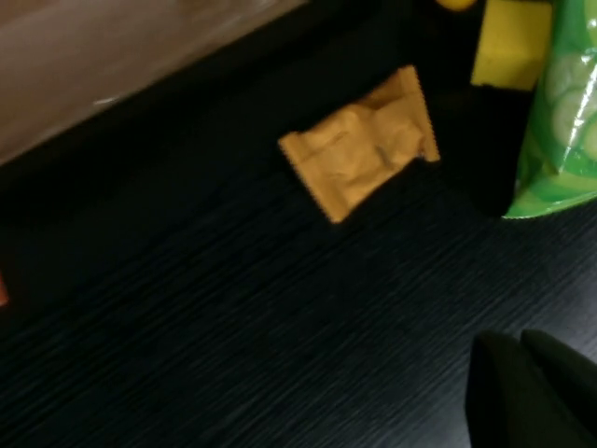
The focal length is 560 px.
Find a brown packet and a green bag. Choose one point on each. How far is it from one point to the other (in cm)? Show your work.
Brown packet: pixel (369, 139), depth ≈ 32.6 cm
Green bag: pixel (556, 177), depth ≈ 30.8 cm
Offset in the image plane ≈ 10.1 cm
Depth offset = 32.6 − 30.8 = 1.8 cm
Distance = √(offset in the image plane² + depth offset²) = √(10.1² + 1.8²) = 10.3 cm
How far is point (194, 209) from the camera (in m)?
0.299
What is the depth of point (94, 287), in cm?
28.4
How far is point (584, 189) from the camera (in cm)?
31.8
